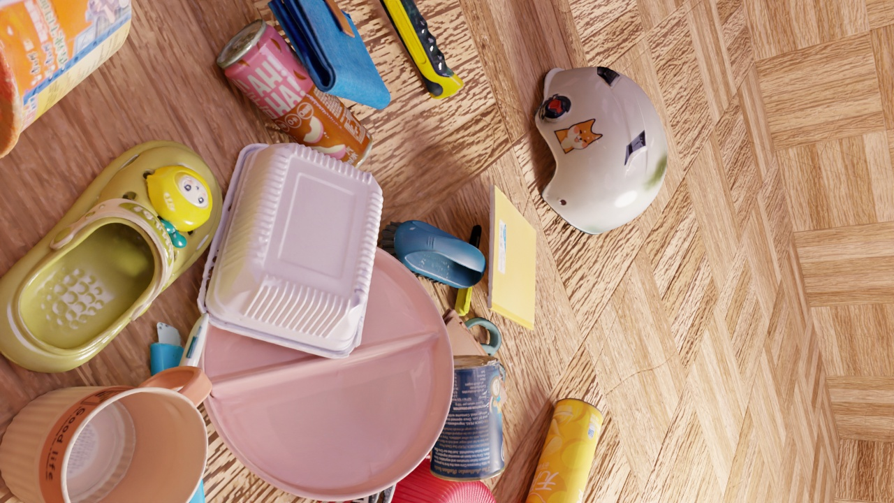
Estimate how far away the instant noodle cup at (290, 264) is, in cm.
52.9
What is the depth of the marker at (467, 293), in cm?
78.6
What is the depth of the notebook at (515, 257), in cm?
81.1
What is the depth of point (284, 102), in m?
0.547
